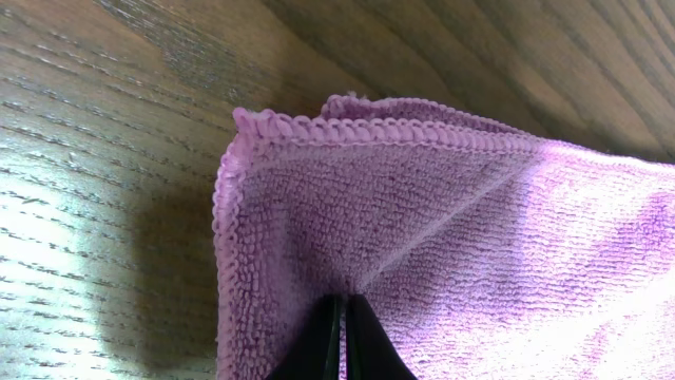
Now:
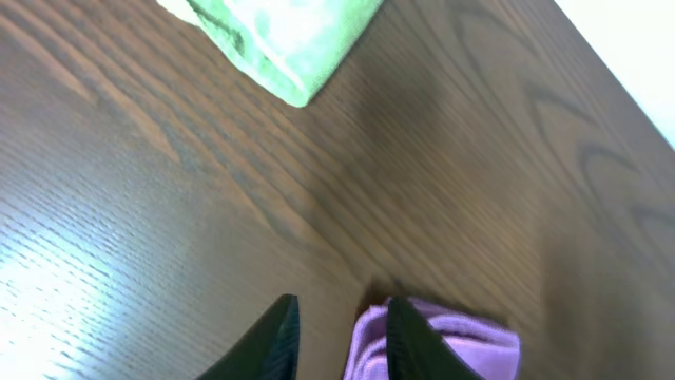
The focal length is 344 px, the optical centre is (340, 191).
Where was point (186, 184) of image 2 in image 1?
out of view
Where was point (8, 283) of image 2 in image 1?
out of view
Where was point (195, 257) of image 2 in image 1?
out of view
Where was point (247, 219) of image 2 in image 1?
out of view
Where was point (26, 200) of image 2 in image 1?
out of view
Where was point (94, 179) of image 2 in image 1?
out of view
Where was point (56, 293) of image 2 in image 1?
out of view
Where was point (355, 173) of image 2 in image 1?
out of view
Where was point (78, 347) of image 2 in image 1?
out of view
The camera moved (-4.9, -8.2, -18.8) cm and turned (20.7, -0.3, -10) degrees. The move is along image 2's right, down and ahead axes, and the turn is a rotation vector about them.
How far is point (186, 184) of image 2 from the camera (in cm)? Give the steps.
In image 1: out of view, so can't triangulate
Estimated depth ~ 22.2 cm
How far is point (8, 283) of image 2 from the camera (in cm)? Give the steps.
In image 1: out of view, so can't triangulate
Estimated depth ~ 19.0 cm
